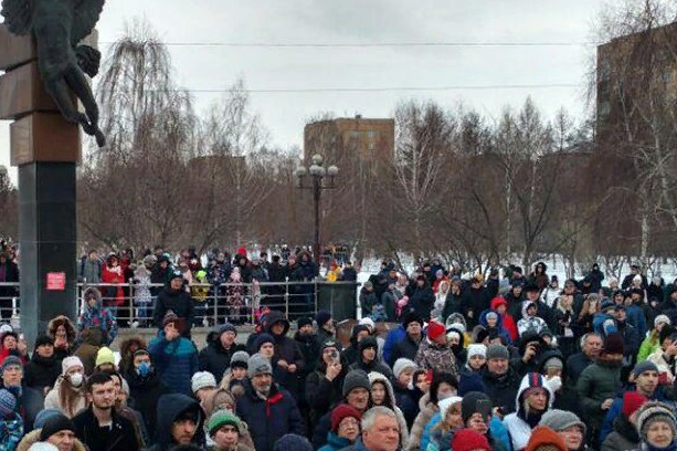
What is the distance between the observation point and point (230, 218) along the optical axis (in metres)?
42.2

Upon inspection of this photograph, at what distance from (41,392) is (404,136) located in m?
46.7

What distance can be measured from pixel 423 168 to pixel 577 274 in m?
9.78

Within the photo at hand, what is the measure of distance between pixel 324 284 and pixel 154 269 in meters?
3.60

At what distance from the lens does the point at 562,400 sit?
911 centimetres

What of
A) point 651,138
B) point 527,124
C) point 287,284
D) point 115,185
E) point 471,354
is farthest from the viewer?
point 527,124

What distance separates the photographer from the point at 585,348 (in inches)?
375

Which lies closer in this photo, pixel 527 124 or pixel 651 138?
pixel 651 138

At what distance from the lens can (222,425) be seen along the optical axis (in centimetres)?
614

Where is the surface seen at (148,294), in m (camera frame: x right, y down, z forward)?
(-3.65, 1.33, 20.98)

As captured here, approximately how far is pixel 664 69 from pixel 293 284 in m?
15.3

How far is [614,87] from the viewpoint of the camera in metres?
32.8

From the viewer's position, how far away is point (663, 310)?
18703 mm

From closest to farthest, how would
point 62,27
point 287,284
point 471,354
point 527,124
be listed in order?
point 471,354 < point 62,27 < point 287,284 < point 527,124

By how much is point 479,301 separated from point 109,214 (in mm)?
21837

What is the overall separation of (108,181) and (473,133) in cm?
1546

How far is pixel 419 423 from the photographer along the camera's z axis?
8.02 metres

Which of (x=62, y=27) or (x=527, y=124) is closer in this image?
(x=62, y=27)

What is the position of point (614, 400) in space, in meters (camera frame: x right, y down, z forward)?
(2.04, 1.30, 8.13)

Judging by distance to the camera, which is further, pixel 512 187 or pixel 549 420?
pixel 512 187

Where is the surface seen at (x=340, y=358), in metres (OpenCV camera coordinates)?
(0.02, 1.31, 10.77)

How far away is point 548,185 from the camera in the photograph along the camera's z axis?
119ft

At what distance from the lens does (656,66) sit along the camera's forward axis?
31511 millimetres
